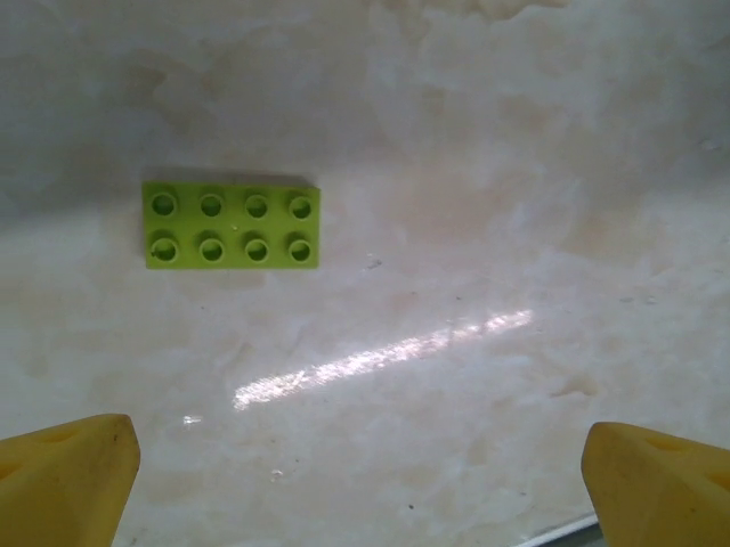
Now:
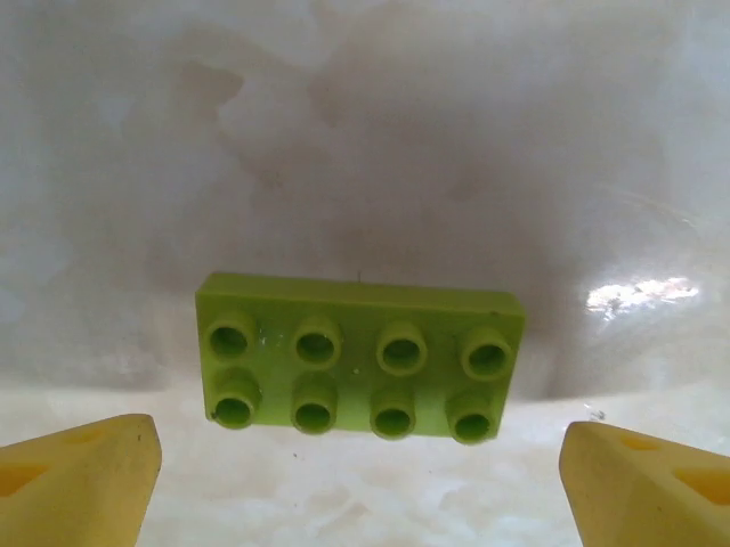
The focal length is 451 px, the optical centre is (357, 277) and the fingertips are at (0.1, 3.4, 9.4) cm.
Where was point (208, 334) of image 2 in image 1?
[150, 201]
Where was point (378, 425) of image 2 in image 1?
[249, 253]
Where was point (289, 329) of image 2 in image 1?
[197, 197]
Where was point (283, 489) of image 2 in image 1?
[195, 336]
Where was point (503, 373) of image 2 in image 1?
[312, 217]
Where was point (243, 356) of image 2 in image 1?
[171, 213]
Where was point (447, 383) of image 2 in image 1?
[284, 227]
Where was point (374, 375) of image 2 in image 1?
[244, 222]
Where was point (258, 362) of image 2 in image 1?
[180, 218]
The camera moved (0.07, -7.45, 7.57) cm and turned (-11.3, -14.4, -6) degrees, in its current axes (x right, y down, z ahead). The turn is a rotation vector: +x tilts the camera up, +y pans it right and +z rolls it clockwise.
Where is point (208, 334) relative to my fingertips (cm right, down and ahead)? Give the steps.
Match in image 1: (150, 201)
Lens distortion: small
Corrected for the turn = (150, 201) rotated by (11.3, 14.4, 6) degrees = (281, 99)
Shift in y = 99 - 334 = -235 px
Pixels from centre = 99 - 277 = -178 px
Depth = (focal length * move down - pixels from centre * move ahead) / shift = (451 * (-7.45) - (-178) * 7.57) / (-235) = (-3359.95 - (-1347.46)) / (-235) = -2012.49 / (-235) = 8.6 cm
Right of the camera = (x - centre x) * depth / focal length = (208 - 357) * 8.6 / 451 = -2.8 cm
Down from the camera = (y - centre y) * depth / focal length = (334 - 277) * 8.6 / 451 = 1.1 cm
From the fingertips = (right, down, depth) - fingertips = (-2.8, 1.1, 8.6) - (0.1, 3.4, 9.4) = (-2.9, -2.3, -0.8) cm
Between the fingers? no
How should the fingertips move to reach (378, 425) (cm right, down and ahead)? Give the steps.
Match in image 1: (249, 253)
Lens distortion: small
Corrected for the turn = (249, 253) rotated by (11.3, 14.4, 6) degrees = (371, 158)
Shift in y = 158 - 425 = -267 px
Pixels from centre = 158 - 277 = -119 px
Depth = (focal length * move down - pixels from centre * move ahead) / shift = (451 * (-7.45) - (-119) * 7.57) / (-267) = (-3359.95 - (-900.83)) / (-267) = -2459.12 / (-267) = 9.2 cm
Right of the camera = (x - centre x) * depth / focal length = (378 - 357) * 9.2 / 451 = 0.4 cm
Down from the camera = (y - centre y) * depth / focal length = (425 - 277) * 9.2 / 451 = 3.0 cm
From the fingertips = (right, down, depth) - fingertips = (0.4, 3.0, 9.2) - (0.1, 3.4, 9.4) = (0.3, -0.4, -0.2) cm
Between the fingers? yes
